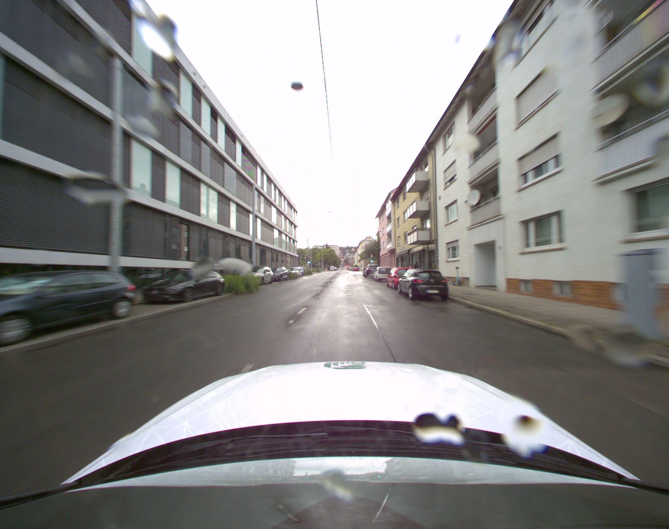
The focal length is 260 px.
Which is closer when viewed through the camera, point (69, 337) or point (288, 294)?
point (69, 337)

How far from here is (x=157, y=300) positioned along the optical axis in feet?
35.8

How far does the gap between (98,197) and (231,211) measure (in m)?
14.6

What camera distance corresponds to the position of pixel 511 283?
459 inches

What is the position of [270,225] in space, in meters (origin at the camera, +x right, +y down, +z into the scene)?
(-10.08, -6.07, 40.78)

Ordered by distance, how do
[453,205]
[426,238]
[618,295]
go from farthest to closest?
[426,238] > [453,205] > [618,295]

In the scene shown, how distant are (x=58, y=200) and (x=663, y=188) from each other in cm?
2029

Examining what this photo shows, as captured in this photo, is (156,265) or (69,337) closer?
(69,337)

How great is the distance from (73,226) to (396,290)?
53.6 ft

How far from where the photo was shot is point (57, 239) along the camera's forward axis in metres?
10.9

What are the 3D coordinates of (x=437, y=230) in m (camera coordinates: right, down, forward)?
(8.51, -2.76, 20.93)

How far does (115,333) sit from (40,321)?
4.62 ft

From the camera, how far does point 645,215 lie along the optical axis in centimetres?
671

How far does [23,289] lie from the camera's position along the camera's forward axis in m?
6.02

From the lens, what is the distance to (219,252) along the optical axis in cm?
2468

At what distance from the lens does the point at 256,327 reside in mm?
6597

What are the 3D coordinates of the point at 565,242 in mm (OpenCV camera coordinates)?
(8117, -757, 8773)

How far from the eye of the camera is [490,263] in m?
14.9

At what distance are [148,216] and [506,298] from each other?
19.5 metres

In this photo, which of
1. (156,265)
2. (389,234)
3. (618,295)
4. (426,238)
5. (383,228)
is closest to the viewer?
(618,295)

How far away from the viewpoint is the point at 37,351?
16.7 feet

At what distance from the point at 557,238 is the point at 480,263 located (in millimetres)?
5753

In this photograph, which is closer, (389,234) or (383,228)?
(389,234)
